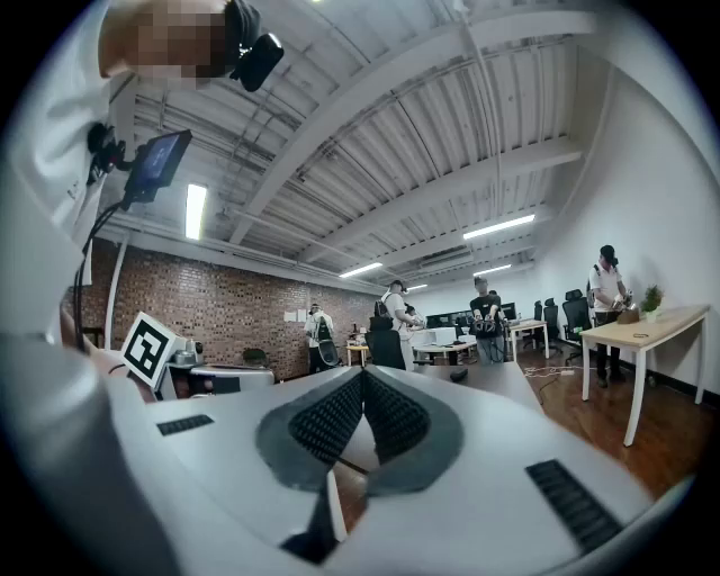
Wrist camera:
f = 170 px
How far does the point at <367, 169> lie from the point of view of this shot in meters? Digits only. 1.90
Depth estimate for the point at <267, 136>, please. Give it in meters. Digits only. 1.30
Kindly provide the distance between the point at <491, 350> and the point at <357, 126>. Give it in meters. Digits only. 2.91
